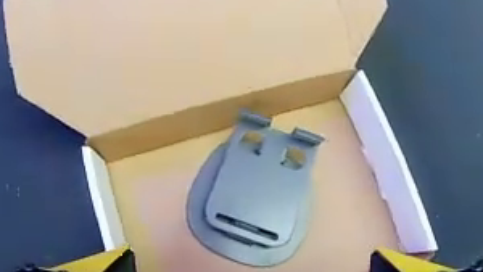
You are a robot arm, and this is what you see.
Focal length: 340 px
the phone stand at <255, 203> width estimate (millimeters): 82
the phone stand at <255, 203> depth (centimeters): 21.1
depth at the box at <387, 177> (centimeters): 23.0
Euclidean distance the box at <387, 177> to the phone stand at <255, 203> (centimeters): 9.8
